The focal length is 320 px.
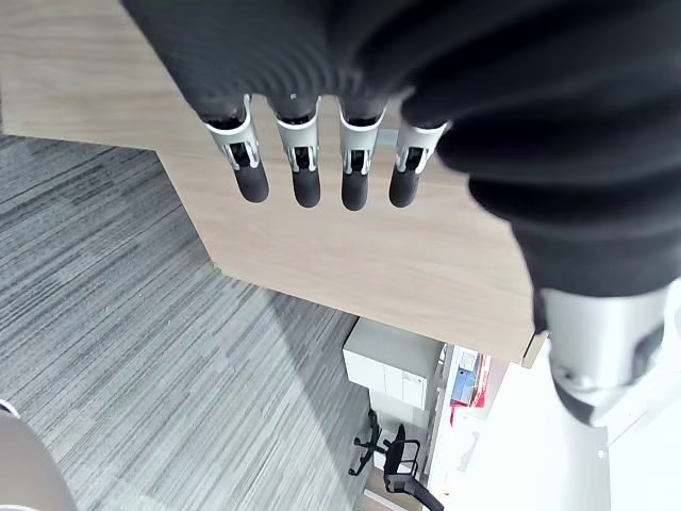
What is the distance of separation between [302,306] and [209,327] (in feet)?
1.734

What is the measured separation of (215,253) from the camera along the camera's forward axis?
0.901 meters

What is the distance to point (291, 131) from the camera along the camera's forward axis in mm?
127

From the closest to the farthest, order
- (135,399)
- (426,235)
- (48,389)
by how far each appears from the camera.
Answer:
(426,235)
(48,389)
(135,399)

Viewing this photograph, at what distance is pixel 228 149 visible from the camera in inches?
4.84

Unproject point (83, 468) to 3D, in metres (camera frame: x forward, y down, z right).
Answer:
(0.720, 0.457, -0.597)

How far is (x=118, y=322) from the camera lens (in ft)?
2.397

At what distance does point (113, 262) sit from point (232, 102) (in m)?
0.767

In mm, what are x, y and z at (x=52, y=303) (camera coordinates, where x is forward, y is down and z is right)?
(611, 74, -562)

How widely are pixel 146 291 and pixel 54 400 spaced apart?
0.267 metres

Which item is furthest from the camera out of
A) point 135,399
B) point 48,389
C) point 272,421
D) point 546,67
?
point 272,421

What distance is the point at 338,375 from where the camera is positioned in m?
2.058

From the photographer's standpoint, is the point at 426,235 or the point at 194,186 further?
the point at 194,186

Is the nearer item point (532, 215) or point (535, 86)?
point (535, 86)

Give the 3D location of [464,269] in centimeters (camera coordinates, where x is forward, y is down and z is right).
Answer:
(56.1, 0.9, 19.8)

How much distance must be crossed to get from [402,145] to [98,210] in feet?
2.502

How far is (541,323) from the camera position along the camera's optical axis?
0.148m

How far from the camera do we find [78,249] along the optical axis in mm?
632

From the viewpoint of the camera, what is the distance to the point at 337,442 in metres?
2.305

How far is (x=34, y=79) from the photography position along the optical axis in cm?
48.2

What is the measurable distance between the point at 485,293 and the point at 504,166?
533 mm

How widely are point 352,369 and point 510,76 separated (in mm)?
2147
